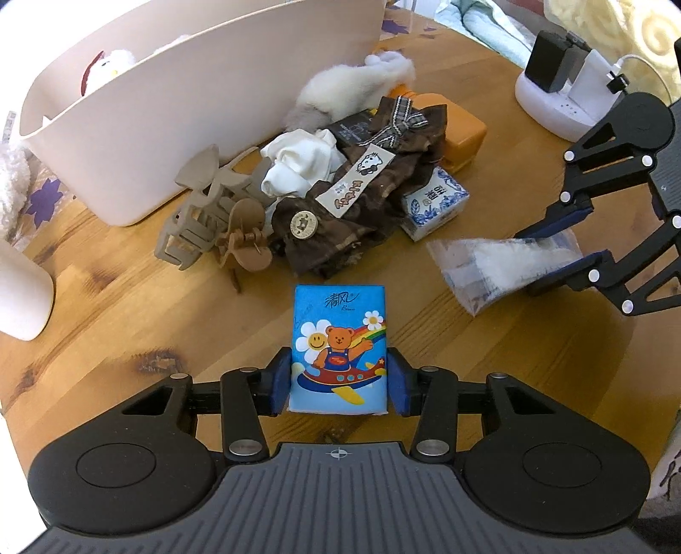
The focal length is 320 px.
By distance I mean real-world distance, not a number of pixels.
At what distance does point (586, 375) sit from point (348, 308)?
192mm

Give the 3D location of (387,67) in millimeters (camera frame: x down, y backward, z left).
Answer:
(-160, -208, -35)

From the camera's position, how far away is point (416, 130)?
173 mm

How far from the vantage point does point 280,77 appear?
18.2 centimetres

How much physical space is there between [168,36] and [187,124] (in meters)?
0.182

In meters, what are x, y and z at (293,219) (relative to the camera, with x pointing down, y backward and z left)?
(-0.028, -0.164, 0.026)

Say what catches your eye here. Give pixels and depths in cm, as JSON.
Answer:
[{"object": "crumpled white cloth", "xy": [300, 164], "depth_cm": 17.6}, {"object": "wooden table", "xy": [128, 307], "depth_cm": 18.3}, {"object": "white charging dock", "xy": [562, 94], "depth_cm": 27.6}, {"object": "cream storage bin", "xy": [170, 115], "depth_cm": 14.7}, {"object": "white fluffy toy", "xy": [353, 88], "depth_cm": 20.1}, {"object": "blue-and-white patterned tissue pack", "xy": [434, 203], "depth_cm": 19.4}]

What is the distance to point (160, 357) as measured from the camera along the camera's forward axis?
6.78 inches

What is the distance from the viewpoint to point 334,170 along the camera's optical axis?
0.190m

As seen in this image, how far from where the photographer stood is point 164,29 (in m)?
0.209

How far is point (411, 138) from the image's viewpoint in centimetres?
17.1

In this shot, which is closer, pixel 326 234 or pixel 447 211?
pixel 326 234

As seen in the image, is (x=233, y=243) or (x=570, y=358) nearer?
(x=233, y=243)

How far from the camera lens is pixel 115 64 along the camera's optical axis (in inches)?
5.60

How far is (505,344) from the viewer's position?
18.4 cm

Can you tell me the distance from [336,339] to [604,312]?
23.1cm

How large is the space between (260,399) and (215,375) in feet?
0.307

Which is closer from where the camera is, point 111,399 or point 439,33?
point 111,399
